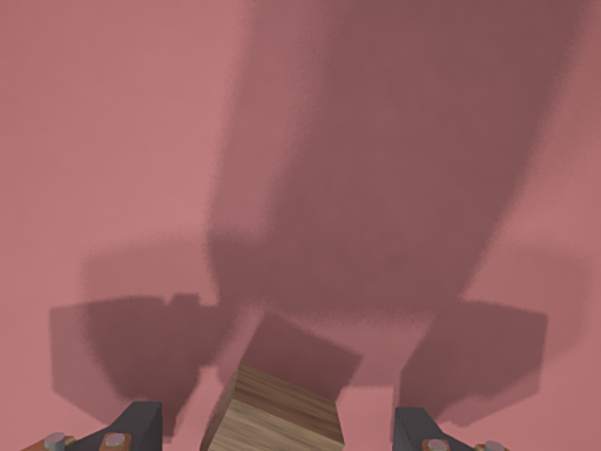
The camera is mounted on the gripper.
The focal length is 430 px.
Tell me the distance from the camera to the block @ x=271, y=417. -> 11.9 cm or so.
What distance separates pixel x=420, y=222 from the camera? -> The camera is 13.5 cm from pixel x=420, y=222.
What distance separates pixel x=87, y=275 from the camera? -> About 13.2 cm from the camera.
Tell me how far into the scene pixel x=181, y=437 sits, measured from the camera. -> It's about 14.2 cm away.
